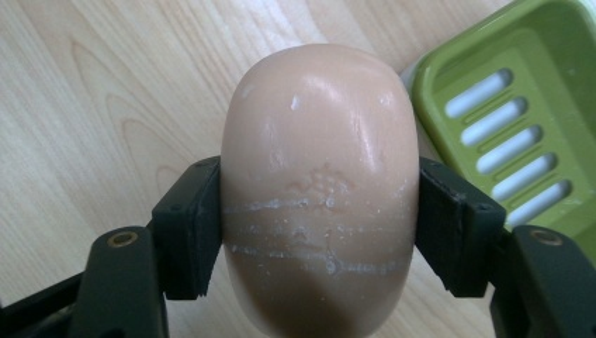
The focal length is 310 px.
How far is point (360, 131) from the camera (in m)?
0.075
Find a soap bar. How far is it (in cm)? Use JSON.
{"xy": [319, 183], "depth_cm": 7.6}
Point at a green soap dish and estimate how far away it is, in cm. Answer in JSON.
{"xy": [502, 86], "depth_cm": 16.4}
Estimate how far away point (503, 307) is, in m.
0.067
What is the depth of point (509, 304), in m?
0.066
